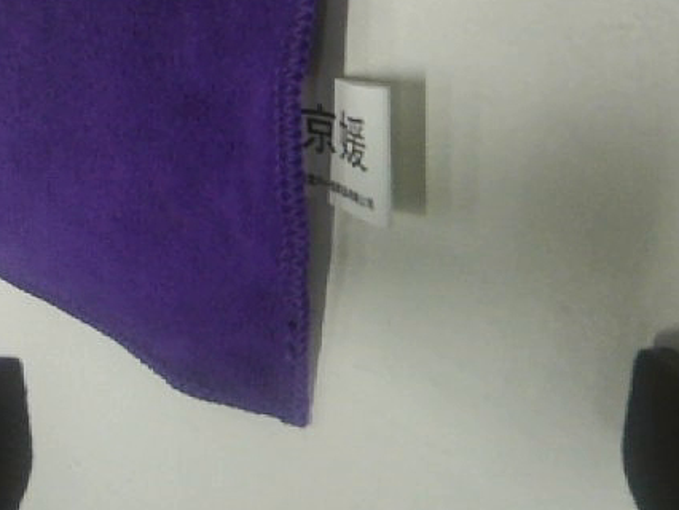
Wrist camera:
in-plane offset from the tool axis to the towel located at (62,32) (m; use signs: + is right and down) ... (-0.054, -0.046)
the tag left/right from fingers (m; use signs: + is right) ... 0.004
fingers to the towel located at (62,32) forward along the approach axis (m) ... 0.070
the tag axial distance ahead of gripper (m) ... 0.027
